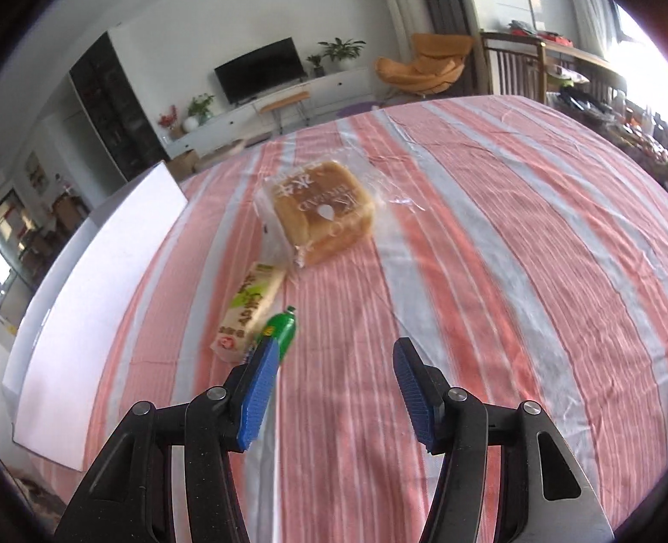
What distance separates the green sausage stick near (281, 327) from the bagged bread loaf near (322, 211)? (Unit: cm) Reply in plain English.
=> The straight-line distance between the green sausage stick near (281, 327) and the bagged bread loaf near (322, 211) is 9.1 centimetres.
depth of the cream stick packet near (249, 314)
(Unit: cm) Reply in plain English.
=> Along the camera's viewing axis, the cream stick packet near (249, 314) is 19.6 centimetres out.
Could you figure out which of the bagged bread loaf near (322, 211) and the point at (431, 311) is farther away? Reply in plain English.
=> Between the bagged bread loaf near (322, 211) and the point at (431, 311), the more distant from the lens is the bagged bread loaf near (322, 211).
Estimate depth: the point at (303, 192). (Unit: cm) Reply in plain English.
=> Looking through the camera, the point at (303, 192) is about 20.9 centimetres away.
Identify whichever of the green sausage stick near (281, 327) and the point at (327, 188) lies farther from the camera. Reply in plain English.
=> Of the two, the green sausage stick near (281, 327) and the point at (327, 188), the farther is the point at (327, 188).
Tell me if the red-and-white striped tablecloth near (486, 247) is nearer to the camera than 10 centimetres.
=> No.
